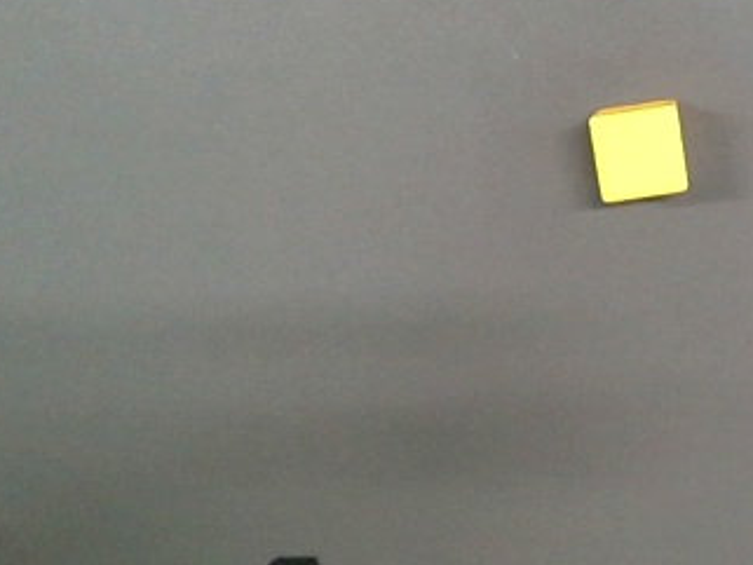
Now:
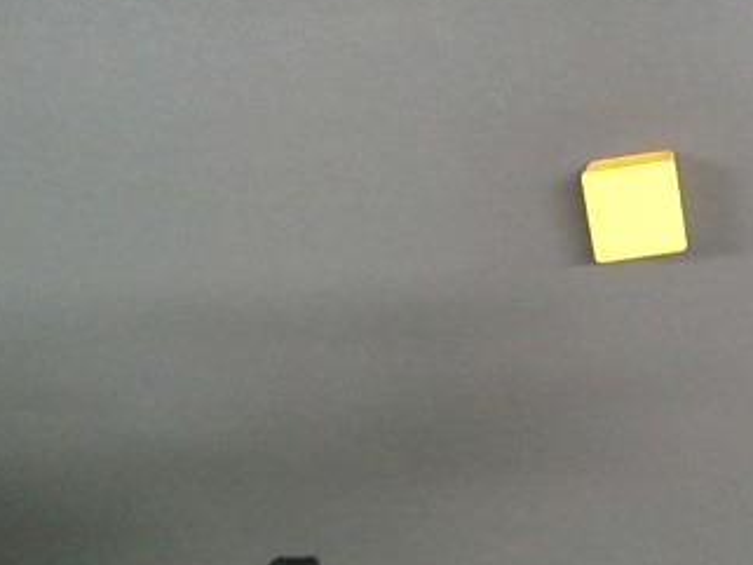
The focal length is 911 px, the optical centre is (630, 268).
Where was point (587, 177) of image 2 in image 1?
[594, 122]
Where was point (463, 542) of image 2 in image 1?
[477, 475]
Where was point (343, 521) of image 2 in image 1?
[364, 455]
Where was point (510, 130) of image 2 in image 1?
[522, 81]
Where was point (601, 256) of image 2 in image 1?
[607, 197]
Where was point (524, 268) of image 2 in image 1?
[535, 213]
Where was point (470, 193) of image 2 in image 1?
[484, 141]
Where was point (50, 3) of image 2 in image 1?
out of view
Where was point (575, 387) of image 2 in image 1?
[584, 327]
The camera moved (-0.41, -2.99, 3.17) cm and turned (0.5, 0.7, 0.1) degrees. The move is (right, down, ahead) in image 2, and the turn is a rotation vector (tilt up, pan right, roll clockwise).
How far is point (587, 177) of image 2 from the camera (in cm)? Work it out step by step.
Match in image 1: (594, 122)
Lens distortion: small
Corrected for the turn = (594, 122) rotated by (-0.5, -0.7, -0.1) degrees = (583, 130)
Shift in y = 130 - 177 = -47 px
Pixels from centre = 130 - 268 = -138 px
Depth = (focal length * move down - pixels from centre * move ahead) / shift = (911 * (-2.99) - (-138) * 3.17) / (-47) = (-2723.89 - (-437.46)) / (-47) = -2286.43 / (-47) = 48.6 cm
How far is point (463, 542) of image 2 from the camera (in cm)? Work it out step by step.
Match in image 1: (477, 475)
Lens distortion: small
Corrected for the turn = (477, 475) rotated by (-0.5, -0.7, -0.1) degrees = (466, 484)
Shift in y = 484 - 542 = -58 px
Pixels from centre = 484 - 268 = 216 px
Depth = (focal length * move down - pixels from centre * move ahead) / shift = (911 * (-2.99) - 216 * 3.17) / (-58) = (-2723.89 - 684.72) / (-58) = -3408.61 / (-58) = 58.8 cm
